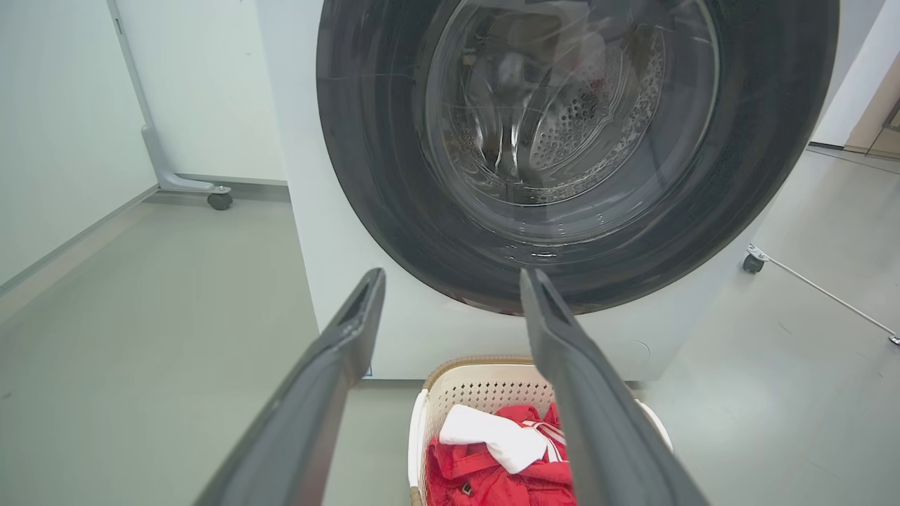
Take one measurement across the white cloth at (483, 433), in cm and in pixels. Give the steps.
Real size ≈ 13.1 cm
Edge pixels: (446, 417), (540, 458)
Size in pixels = sqrt((540 - 446)^2 + (458 - 417)^2) = 103 px
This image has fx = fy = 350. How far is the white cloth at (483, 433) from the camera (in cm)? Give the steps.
Distance = focal length * real size / size in pixels = 350 * 13.1 / 103 = 44.5 cm
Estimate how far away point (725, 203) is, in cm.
38.9
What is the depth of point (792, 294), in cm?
105.1
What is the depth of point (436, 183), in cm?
39.7
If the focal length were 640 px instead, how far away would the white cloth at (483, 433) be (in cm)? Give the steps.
Distance = focal length * real size / size in pixels = 640 * 13.1 / 103 = 81.4 cm
